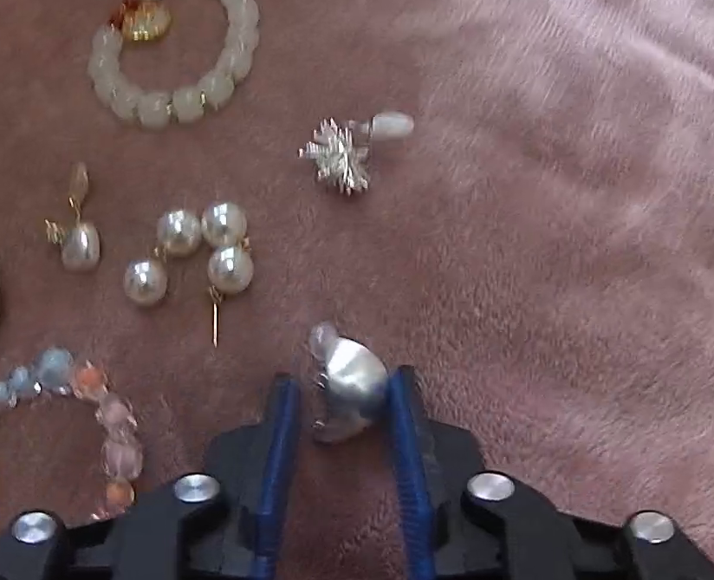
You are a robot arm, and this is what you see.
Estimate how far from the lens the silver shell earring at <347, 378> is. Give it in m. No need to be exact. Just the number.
0.11
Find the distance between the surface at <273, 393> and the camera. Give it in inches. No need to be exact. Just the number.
4
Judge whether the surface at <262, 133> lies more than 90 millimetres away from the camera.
yep
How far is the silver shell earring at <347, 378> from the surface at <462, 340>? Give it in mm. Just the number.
30
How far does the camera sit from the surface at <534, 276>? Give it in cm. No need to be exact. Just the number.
13
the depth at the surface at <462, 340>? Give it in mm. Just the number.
126
